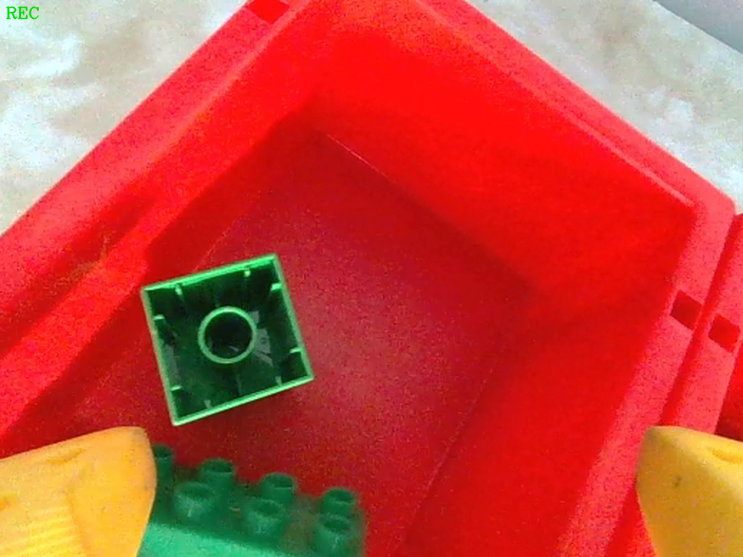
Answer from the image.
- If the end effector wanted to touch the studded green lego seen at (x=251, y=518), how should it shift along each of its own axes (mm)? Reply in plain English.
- 31mm left, 34mm down and 14mm forward to reach the studded green lego seen at (x=251, y=518).
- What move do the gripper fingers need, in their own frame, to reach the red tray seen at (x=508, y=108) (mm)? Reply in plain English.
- 29mm right, 41mm up and 73mm forward, gripper frame.
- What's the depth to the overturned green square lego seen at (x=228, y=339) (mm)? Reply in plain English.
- 143mm from the camera.
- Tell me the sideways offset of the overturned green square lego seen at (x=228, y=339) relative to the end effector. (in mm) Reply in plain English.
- For the overturned green square lego seen at (x=228, y=339): 42mm left.
